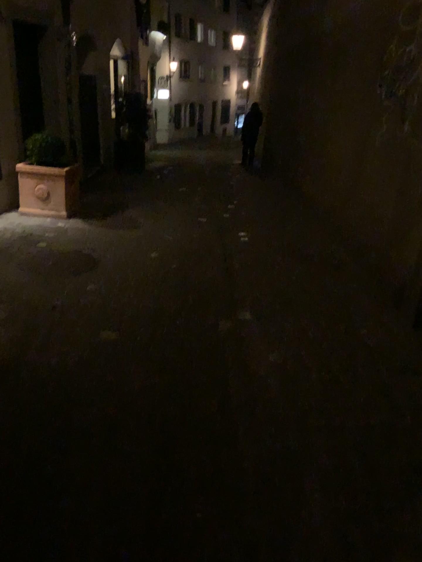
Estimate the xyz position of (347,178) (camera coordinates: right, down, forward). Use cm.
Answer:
(134, -95, 457)

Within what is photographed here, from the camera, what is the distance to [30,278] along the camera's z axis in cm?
361

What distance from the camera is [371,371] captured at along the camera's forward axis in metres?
2.54

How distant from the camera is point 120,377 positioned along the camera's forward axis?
7.84 feet

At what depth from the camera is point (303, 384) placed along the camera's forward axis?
7.95ft

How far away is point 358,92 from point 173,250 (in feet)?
7.44

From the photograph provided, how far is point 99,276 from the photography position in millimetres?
3701

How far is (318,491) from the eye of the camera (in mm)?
1765

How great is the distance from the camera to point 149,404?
86.5 inches

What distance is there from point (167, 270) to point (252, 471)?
2297 millimetres

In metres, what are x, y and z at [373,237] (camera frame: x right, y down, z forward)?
(1.28, -0.30, 3.66)

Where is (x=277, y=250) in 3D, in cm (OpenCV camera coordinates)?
(65, -24, 454)

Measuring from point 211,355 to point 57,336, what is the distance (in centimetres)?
92

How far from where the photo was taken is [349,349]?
2768 millimetres

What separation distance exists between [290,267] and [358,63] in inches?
80.7

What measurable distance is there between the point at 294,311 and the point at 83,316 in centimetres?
142

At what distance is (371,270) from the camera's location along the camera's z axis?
3.65m

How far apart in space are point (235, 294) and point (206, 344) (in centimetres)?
81
